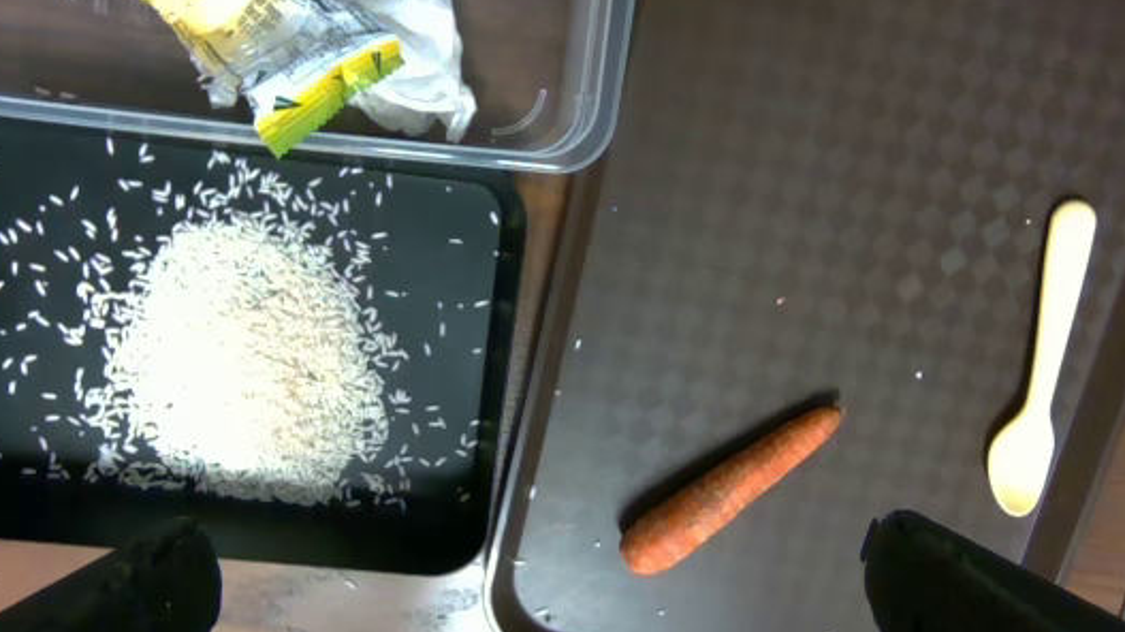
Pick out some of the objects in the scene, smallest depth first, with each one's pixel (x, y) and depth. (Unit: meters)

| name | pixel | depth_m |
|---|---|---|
| white rice pile | [240, 361] | 0.331 |
| orange carrot | [673, 530] | 0.334 |
| yellow plastic spoon | [1019, 460] | 0.357 |

